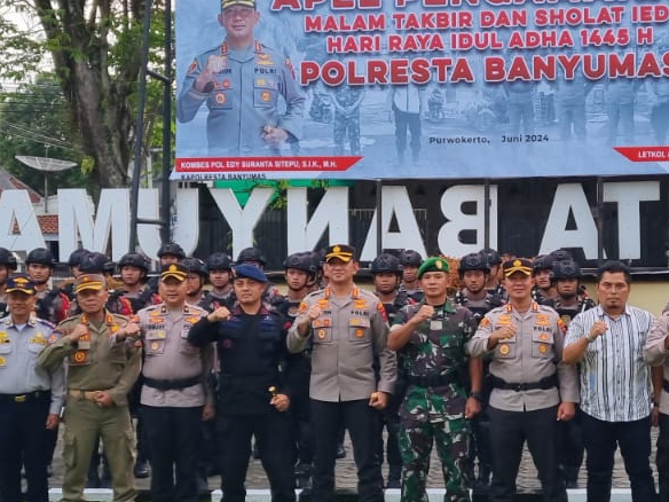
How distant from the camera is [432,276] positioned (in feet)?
23.9

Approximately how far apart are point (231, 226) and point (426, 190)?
2321 millimetres

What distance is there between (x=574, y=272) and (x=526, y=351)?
2.20ft

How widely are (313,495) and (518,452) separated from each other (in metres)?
1.31

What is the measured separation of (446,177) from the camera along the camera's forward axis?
44.3 feet

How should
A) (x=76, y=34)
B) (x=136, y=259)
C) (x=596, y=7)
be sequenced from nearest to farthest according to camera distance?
(x=136, y=259) < (x=596, y=7) < (x=76, y=34)

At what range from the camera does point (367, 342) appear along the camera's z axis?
7.48 metres

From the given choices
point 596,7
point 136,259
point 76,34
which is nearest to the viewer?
point 136,259

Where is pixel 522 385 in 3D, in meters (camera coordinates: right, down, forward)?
(1.11, 0.79, 7.18)

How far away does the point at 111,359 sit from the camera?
310 inches

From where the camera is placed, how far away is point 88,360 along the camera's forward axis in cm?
784

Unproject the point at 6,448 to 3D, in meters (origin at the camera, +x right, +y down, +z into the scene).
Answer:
(-2.01, 1.22, 7.70)

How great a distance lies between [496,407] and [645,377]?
2.92ft

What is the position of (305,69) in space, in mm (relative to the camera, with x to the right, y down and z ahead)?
(-312, -1997, 13695)

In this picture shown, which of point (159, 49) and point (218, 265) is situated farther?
point (159, 49)

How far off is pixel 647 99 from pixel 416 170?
2601 millimetres

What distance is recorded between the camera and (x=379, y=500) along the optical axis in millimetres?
7483

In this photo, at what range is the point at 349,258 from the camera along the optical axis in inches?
302

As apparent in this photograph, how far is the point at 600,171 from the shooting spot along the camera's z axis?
1311 centimetres

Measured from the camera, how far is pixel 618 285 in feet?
23.1

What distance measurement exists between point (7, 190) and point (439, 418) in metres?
8.70

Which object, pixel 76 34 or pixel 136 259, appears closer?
pixel 136 259

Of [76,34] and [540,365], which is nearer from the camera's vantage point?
[540,365]
